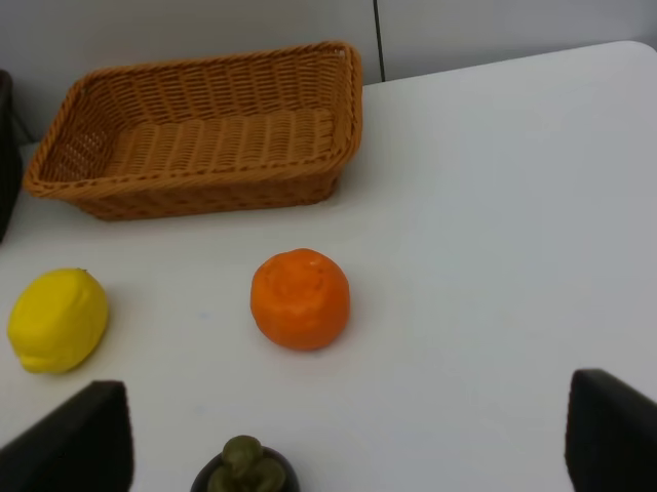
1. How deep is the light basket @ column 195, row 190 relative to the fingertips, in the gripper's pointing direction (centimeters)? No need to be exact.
Roughly 39 cm.
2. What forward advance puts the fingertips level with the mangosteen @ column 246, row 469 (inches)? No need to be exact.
Roughly 7 in.
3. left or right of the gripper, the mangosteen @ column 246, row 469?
Left.
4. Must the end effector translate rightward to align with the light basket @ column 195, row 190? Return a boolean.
False
